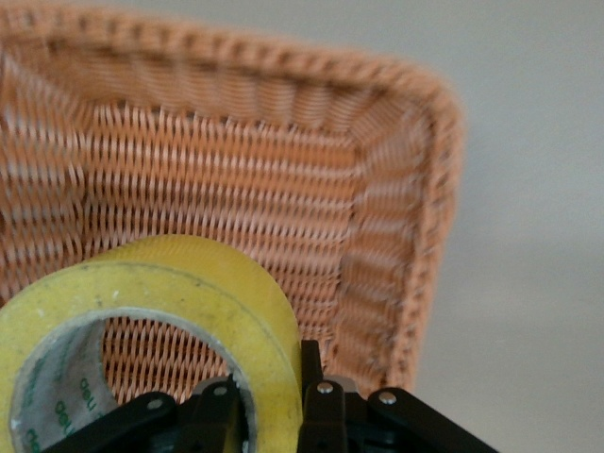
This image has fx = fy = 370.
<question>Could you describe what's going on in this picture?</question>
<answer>A black gripper has hold of a roll of yellowish tape, with one finger reaching through the middle of the roll. Behind it is an empty-looking woven basket in an orange-brown tone, resting on a plain grey surface.</answer>
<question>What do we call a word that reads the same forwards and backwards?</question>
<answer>It is called a palindrome.</answer>
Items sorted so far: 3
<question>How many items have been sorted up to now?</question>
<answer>3 items</answer>
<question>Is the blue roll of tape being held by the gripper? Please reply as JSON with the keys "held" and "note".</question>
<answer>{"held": true, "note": "The gripper does hold a roll of tape, but it is yellow, not blue."}</answer>
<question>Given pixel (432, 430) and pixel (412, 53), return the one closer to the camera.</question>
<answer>pixel (432, 430)</answer>
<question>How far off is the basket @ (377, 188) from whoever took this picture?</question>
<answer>21.5 cm</answer>
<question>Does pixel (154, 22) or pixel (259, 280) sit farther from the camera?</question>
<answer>pixel (154, 22)</answer>
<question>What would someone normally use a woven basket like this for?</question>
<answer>It is normally used for storing or carrying small items.</answer>
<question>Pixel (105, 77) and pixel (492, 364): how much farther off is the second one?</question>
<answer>7.4 cm</answer>
